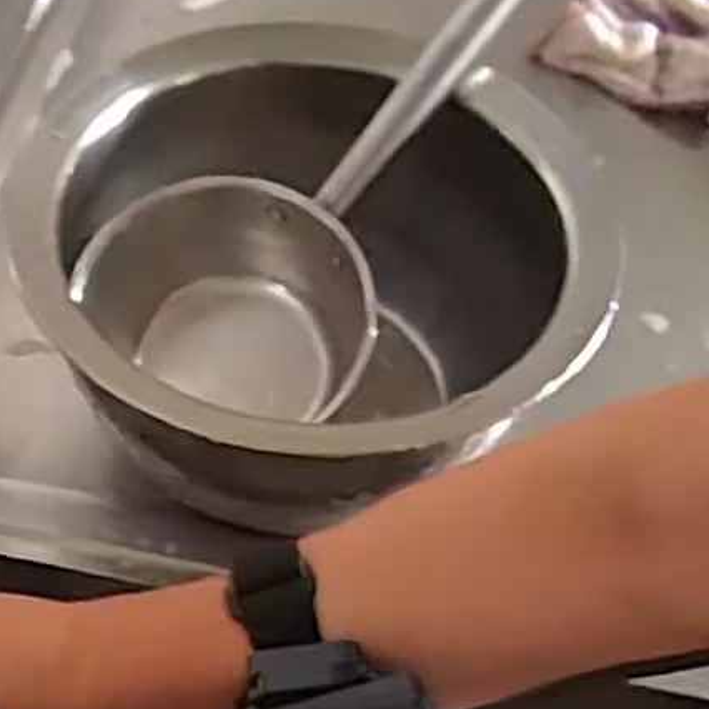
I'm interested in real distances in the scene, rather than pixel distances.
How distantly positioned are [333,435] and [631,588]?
0.126 m

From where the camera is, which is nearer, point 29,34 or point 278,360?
point 278,360

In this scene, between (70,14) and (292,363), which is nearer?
(292,363)

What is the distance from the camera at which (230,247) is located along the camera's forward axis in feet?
1.962

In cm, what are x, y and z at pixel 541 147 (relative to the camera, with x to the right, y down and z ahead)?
(8.3, -9.4, 56.1)

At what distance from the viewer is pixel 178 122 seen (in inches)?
23.52

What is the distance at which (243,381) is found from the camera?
0.653 meters

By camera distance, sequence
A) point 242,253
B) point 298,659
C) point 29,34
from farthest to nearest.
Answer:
point 29,34 > point 242,253 > point 298,659

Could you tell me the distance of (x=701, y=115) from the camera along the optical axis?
0.786m

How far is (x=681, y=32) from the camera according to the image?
82.6 centimetres

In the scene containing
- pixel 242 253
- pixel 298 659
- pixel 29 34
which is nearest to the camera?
pixel 298 659

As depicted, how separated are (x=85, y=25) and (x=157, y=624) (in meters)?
0.557

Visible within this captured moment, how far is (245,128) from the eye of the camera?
0.608 metres

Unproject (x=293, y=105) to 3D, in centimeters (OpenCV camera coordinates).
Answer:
(-3.2, -12.4, 60.5)

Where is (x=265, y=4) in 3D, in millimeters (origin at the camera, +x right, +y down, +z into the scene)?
(-65, -250, 863)

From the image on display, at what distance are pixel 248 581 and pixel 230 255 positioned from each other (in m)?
0.254

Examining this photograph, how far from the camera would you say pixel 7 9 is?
30.65 inches

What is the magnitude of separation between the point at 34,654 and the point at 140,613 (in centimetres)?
3.7

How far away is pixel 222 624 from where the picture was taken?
373mm

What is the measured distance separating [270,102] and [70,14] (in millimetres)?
284

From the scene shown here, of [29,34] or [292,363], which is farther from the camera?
[29,34]

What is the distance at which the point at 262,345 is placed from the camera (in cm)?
63.9

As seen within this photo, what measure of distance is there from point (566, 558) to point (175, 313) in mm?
321
